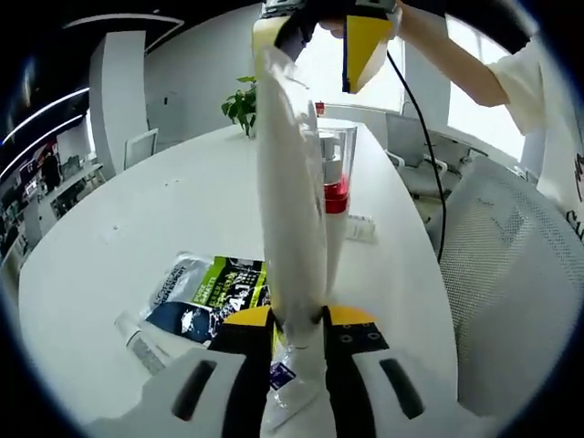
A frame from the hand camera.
Q: How far is the spot at (146, 274) from where the picture was taken?
1. 81 mm
2. 127 mm
3. 314 mm
4. 200 mm
A: 4
Q: For this image, is the spot at (251, 108) less than 2000 mm away from the camera?
1. No
2. Yes
A: 2
Q: closest to cam between the spot at (161, 150) and the spot at (218, 195)?
1. the spot at (218, 195)
2. the spot at (161, 150)
A: 1
Q: Given 600 mm, is the spot at (414, 128) nearer the camera than that?
1. No
2. Yes
A: 1
